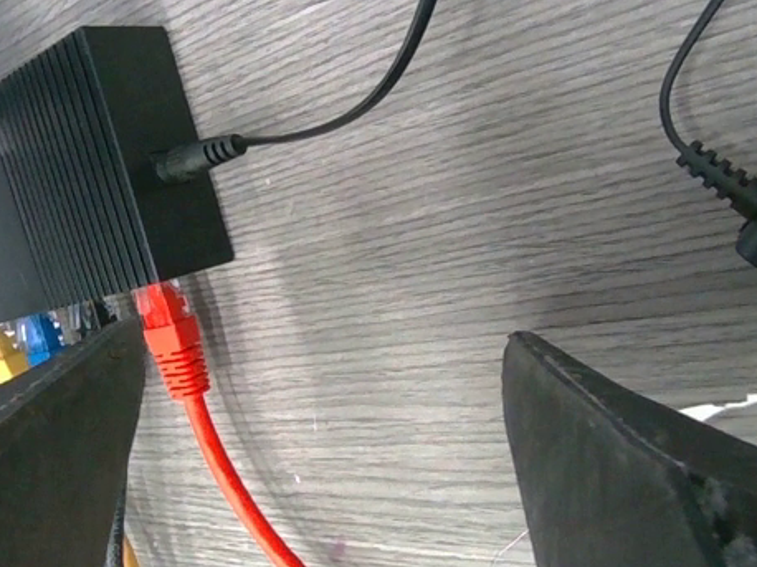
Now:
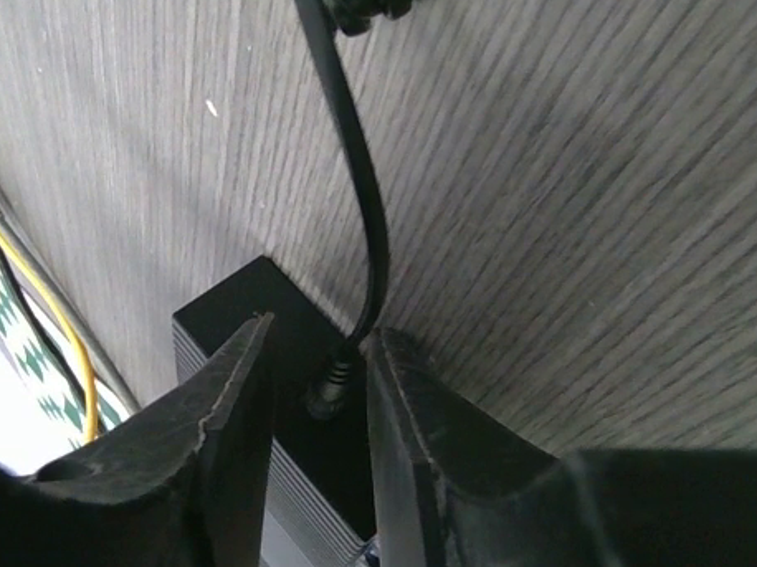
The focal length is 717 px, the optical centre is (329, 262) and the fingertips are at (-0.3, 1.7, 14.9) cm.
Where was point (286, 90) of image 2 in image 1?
out of view
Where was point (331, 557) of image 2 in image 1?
[82, 289]
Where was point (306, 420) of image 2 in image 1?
[152, 173]
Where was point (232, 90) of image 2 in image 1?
out of view
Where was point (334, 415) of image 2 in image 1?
[175, 181]
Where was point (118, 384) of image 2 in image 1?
out of view
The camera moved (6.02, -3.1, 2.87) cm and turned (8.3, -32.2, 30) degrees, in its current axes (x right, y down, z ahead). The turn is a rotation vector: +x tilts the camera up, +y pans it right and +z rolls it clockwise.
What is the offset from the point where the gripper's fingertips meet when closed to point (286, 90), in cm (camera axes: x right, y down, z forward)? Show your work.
In image 1: out of view, so can't triangulate
Depth ≈ 13.4 cm
Right of the camera = (x - centre x) * depth / focal length = (286 - 329) * 13.4 / 717 = -0.8 cm
Down from the camera = (y - centre y) * depth / focal length = (90 - 262) * 13.4 / 717 = -3.2 cm
Offset = (right, down, depth) - fingertips = (-0.8, -3.2, 13.4) - (-0.3, 1.7, 14.9) = (-0.5, -4.9, -1.5) cm
Would the fingertips close on that exact spot? no
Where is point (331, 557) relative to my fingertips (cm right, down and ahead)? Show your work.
In image 1: (82, 289)
Lens distortion: small
Corrected for the turn = (82, 289) rotated by (-8.3, 32.2, -30) degrees = (554, 406)
Shift in x = 554 - 331 = 223 px
Pixels from centre = 554 - 329 = 225 px
Depth = (focal length * move right - pixels from centre * move ahead) / shift = (717 * 6.02 - 225 * 2.87) / 223 = (4316.34 - 645.75) / 223 = 3670.59 / 223 = 16.5 cm
Right of the camera = (x - centre x) * depth / focal length = (331 - 329) * 16.5 / 717 = 0.0 cm
Down from the camera = (y - centre y) * depth / focal length = (557 - 262) * 16.5 / 717 = 6.8 cm
Offset = (right, down, depth) - fingertips = (0.0, 6.8, 16.5) - (-0.3, 1.7, 14.9) = (0.3, 5.1, 1.6) cm
Would the fingertips close on that exact spot? no
